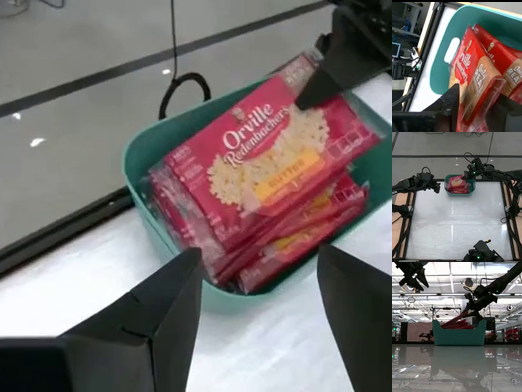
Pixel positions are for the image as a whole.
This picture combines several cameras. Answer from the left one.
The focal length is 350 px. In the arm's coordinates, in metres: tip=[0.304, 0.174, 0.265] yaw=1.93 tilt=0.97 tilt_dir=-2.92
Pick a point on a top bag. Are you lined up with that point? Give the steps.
Top bag: pixel (262, 152)
Spot straight below the gripper: (189, 382)
Gap right in the image ≈ 0.042 m
Gap up in the image ≈ 0.170 m
Image right, in the arm's axes = (cos(yaw), sin(yaw)) = (cos(1.93), sin(1.93)) = (-0.352, 0.936)
Image up, in the arm's axes = (-sin(yaw), cos(yaw)) = (-0.936, -0.352)
Move = gap right · image right + gap up · image up = 0.042 · (-0.352, 0.936) + 0.170 · (-0.936, -0.352) = (-0.174, -0.021) m
Goal = tip + move = (0.304, 0.174) + (-0.174, -0.021) = (0.130, 0.153) m
Length of the move = √((-0.174)² + (-0.021)²) = 0.175 m
Lined up (within 0.02 m)? 0.175 ≥ 0.02, so no
